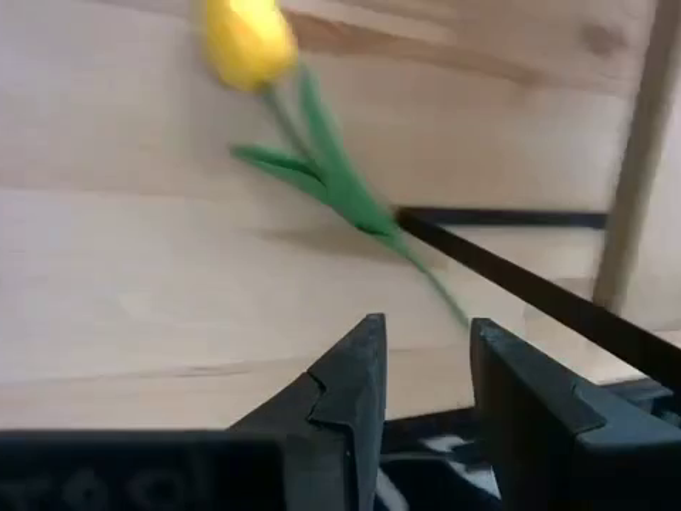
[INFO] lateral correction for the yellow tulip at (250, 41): Left
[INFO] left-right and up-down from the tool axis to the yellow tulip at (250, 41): Left 7 centimetres, then up 7 centimetres
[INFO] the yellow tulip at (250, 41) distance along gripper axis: 10 centimetres
